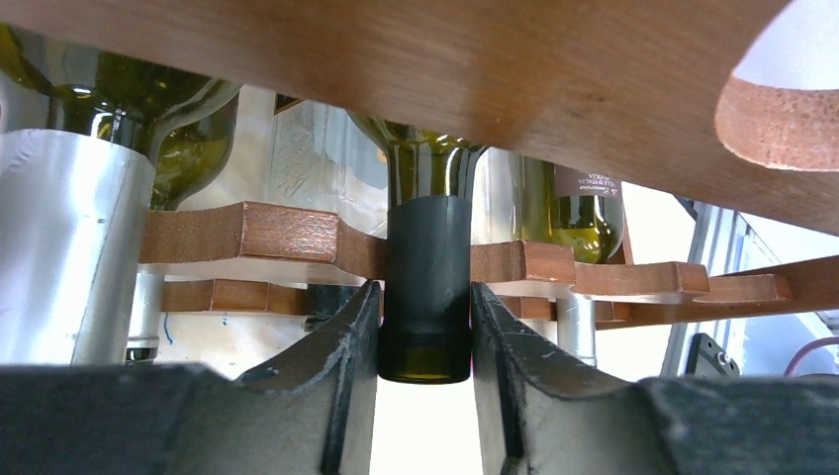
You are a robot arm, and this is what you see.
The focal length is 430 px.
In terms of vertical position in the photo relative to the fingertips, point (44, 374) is further down.
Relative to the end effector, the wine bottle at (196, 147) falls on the left.
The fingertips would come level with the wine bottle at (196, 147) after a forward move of 82mm.
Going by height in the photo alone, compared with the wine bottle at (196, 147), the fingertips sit lower.
